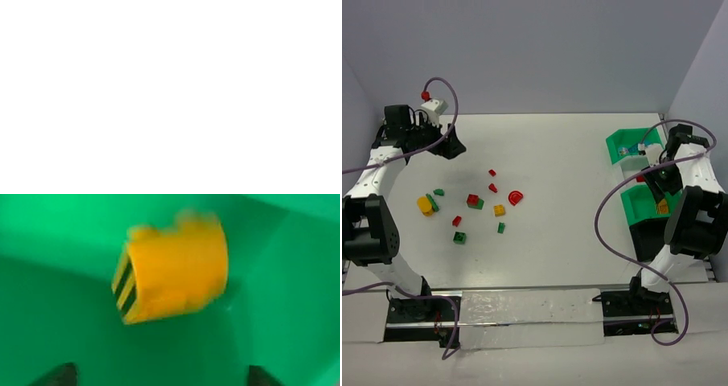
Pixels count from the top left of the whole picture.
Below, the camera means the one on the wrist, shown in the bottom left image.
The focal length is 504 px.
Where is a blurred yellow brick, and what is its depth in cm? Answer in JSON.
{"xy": [170, 269], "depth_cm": 20.0}
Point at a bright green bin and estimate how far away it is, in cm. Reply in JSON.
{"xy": [16, 345], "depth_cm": 19.1}
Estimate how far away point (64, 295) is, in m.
0.218
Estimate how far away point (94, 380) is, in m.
0.194
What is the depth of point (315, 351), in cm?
18.3
